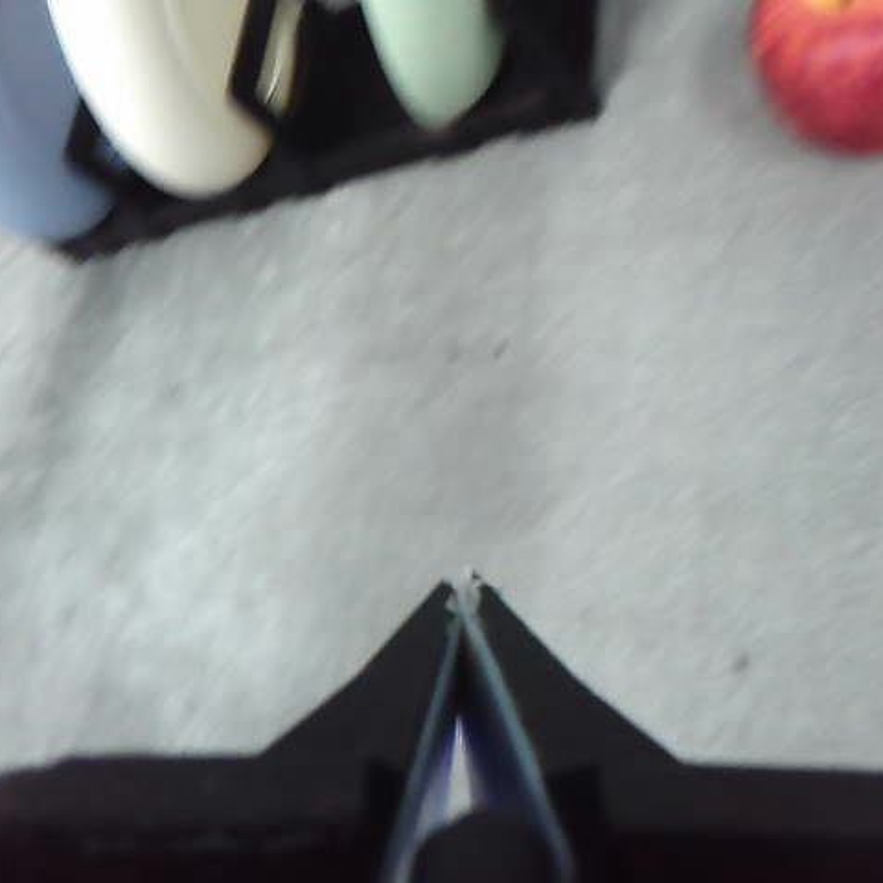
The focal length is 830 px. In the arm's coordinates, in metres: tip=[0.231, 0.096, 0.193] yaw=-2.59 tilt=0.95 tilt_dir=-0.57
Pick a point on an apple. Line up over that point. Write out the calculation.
Apple: at (865, 74)
Going straight down, the gripper lands at: (771, 750)
Gap right in the picture ≈ 0.072 m
Gap up in the picture ≈ 0.190 m
Picture right, in the arm's axes = (cos(yaw), sin(yaw)) = (cos(-2.59), sin(-2.59)) = (-0.852, -0.524)
Picture up, in the arm's axes = (-sin(yaw), cos(yaw)) = (0.524, -0.852)
Move = gap right × picture right + gap up × picture up = 0.072 × (-0.852, -0.524) + 0.190 × (0.524, -0.852) = (0.038, -0.200) m
Target = tip + move = (0.231, 0.096) + (0.038, -0.200) = (0.269, -0.104) m
Distance to move = √(0.038² + (-0.200)²) = 0.204 m
Already lined up (within 0.02 m)? 0.204 ≥ 0.02, so no
